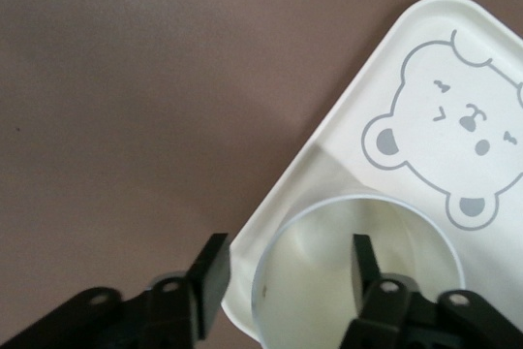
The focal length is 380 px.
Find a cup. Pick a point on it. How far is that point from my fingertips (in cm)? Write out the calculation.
Where the fingertips would meet: at (289, 266), depth ≈ 16.4 cm
Cup: at (302, 287), depth ≈ 19.2 cm
Ahead = object depth − fingertip depth = 19.2 − 16.4 = 2.8 cm
Right of the fingertips ≈ 0.5 cm
Down from the fingertips ≈ 2.1 cm
Straight-line distance = √(ahead² + right² + down²) = √(2.8² + 0.5² + 2.1²) = 3.5 cm
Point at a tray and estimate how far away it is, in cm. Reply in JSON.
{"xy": [457, 122], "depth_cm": 21.6}
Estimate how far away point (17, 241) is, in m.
0.211
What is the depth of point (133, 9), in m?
0.210
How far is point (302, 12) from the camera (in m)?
0.213
